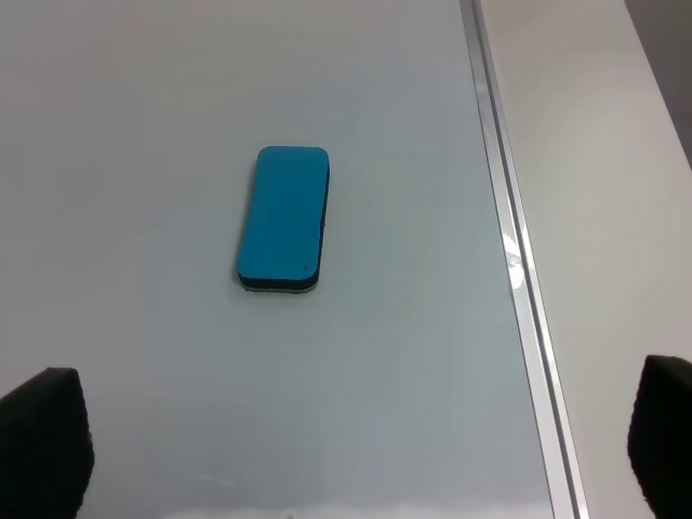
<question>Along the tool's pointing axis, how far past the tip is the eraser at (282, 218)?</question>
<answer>Approx. 307 mm.</answer>
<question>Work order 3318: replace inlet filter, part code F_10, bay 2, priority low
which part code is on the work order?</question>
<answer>F_10</answer>
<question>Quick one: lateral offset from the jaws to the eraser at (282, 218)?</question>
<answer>36 mm left.</answer>
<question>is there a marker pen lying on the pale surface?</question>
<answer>No, no pen there.</answer>
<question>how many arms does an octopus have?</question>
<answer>An octopus has eight arms.</answer>
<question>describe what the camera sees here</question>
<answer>A blue and black rectangular block that looks like a whiteboard eraser sits on a glossy pale grey surface with a metal trim strip along the right, and dark gripper tips show at both lower edges.</answer>
